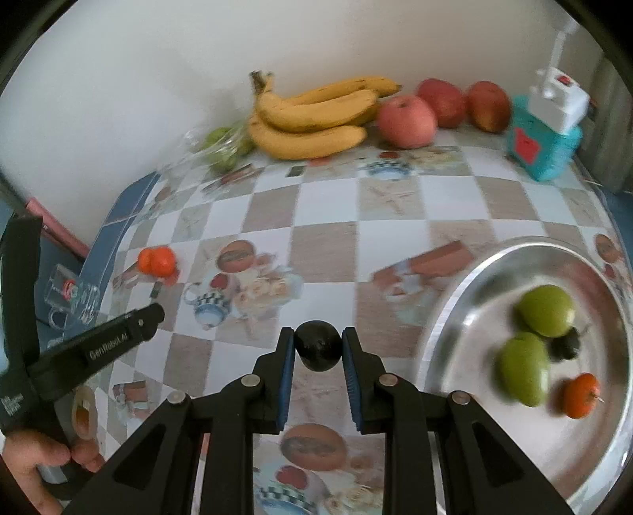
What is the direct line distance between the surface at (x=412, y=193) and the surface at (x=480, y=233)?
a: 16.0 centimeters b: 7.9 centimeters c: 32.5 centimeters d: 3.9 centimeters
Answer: b
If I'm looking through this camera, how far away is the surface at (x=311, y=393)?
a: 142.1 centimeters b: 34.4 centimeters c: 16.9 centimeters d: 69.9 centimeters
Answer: c
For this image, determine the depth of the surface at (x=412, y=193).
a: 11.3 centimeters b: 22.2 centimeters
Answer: b
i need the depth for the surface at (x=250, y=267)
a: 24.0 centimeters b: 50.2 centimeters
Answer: a
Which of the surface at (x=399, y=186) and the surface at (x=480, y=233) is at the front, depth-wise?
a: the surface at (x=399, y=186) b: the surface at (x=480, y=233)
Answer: b
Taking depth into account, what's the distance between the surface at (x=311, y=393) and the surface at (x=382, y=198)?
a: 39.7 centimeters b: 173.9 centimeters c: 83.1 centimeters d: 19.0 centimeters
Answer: d
